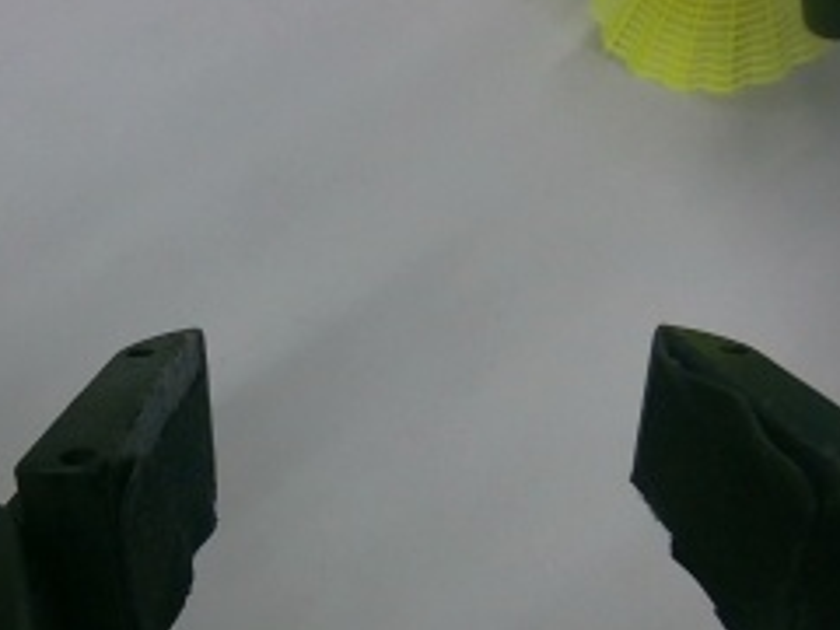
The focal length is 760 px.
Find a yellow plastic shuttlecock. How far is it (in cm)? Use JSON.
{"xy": [701, 40], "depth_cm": 21.3}
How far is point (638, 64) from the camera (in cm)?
21.4
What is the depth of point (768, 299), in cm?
21.5
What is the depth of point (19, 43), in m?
0.203
